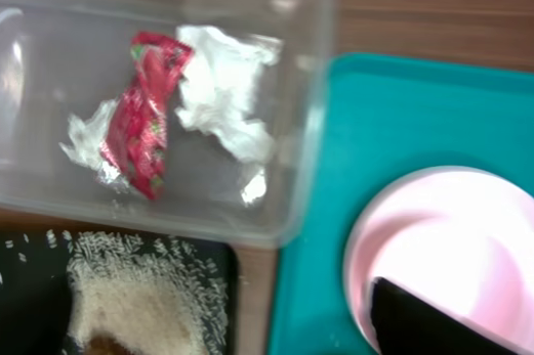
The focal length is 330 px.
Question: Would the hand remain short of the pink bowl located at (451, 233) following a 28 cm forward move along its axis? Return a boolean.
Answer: false

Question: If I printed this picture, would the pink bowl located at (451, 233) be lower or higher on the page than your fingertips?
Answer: higher

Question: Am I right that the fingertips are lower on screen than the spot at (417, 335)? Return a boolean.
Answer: false

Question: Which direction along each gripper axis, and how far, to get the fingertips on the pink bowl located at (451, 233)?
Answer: 20.1 cm to the right, 10.4 cm down, 16.6 cm forward

